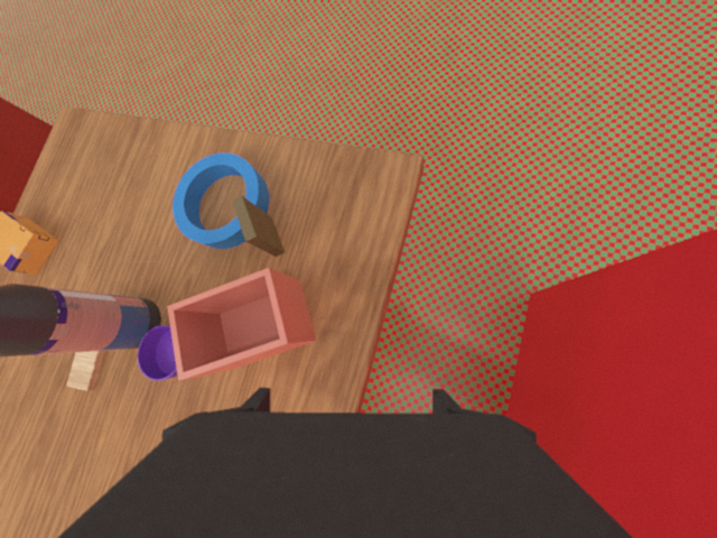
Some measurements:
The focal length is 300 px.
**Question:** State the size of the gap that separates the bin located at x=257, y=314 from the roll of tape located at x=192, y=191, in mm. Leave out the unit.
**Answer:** 63

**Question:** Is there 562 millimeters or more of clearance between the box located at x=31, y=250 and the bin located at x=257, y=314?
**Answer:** no

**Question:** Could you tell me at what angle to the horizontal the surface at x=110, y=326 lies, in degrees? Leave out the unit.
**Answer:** 90

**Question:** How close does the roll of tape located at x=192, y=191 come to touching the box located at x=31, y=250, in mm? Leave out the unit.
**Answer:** 192

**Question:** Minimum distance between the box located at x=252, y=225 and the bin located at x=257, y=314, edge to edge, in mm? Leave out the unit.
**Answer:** 33

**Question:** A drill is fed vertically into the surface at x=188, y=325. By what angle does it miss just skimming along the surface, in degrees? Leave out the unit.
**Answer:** 0

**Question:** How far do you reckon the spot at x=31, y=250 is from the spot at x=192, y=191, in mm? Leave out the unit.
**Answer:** 225

